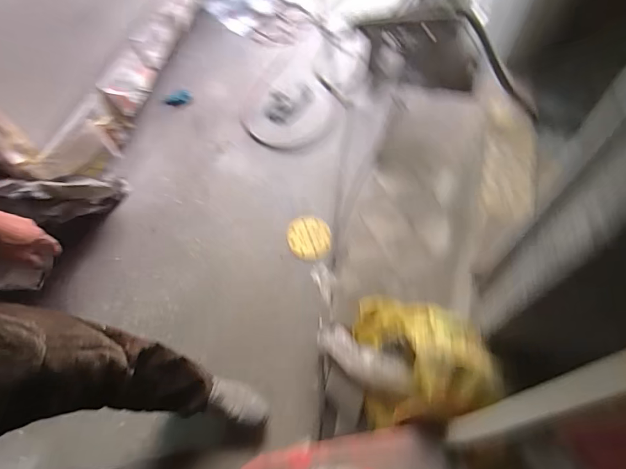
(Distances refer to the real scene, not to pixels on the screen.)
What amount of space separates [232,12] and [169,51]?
0.410 m

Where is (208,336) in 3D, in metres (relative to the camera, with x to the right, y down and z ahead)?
(-0.309, 0.300, 1.171)

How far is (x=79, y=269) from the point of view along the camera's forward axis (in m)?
1.261

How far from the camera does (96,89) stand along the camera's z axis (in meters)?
1.331

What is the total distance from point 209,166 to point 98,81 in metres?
0.453

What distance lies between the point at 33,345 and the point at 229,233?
831 millimetres

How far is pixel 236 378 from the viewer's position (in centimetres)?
107.8

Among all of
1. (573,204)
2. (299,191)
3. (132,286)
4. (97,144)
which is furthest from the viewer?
(299,191)

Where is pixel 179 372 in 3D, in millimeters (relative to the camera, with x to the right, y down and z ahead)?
(-316, 326, 939)

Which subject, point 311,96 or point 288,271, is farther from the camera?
point 311,96

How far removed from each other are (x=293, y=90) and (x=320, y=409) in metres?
1.184

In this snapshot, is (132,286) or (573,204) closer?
(573,204)

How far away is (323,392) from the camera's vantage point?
105.7 centimetres

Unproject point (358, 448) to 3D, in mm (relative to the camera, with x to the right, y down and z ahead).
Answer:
(76, 360, 670)

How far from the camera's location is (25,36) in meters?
1.148

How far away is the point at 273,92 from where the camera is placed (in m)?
1.606

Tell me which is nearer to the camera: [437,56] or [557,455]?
[557,455]

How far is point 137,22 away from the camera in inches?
56.17

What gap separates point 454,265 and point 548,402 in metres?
0.567

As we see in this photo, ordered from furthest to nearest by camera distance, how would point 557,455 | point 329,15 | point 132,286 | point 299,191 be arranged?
point 329,15 > point 299,191 > point 132,286 > point 557,455

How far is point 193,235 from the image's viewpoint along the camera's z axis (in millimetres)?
1350

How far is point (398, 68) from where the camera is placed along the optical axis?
5.385ft

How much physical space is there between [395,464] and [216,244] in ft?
2.935
